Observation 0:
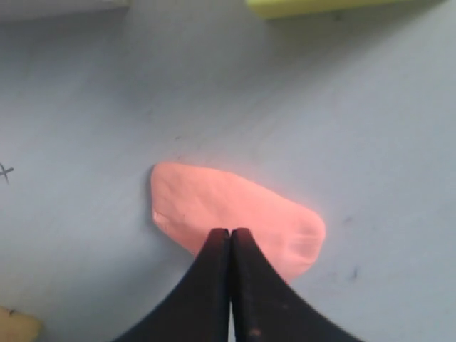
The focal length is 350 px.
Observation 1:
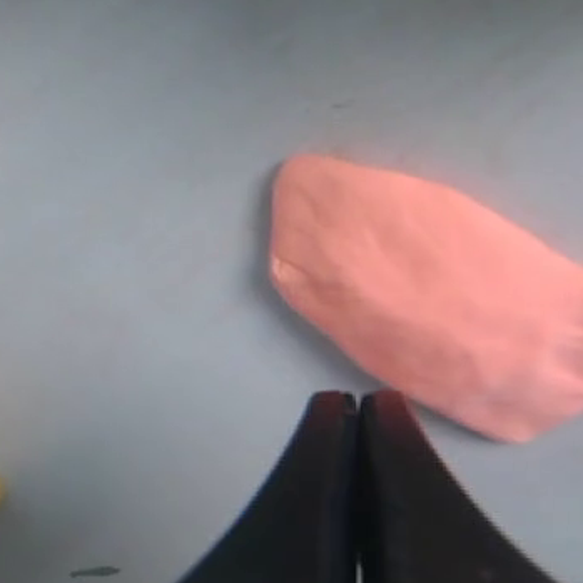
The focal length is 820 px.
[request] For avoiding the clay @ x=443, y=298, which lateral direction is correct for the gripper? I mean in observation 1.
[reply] left
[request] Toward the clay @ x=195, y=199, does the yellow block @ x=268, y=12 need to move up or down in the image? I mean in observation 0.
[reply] down
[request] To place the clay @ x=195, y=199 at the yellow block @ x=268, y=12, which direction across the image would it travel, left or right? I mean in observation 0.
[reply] right
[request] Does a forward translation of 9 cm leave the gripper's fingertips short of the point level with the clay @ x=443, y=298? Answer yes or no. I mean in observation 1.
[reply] no
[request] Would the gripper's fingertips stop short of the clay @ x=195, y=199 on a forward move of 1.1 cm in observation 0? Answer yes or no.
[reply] yes
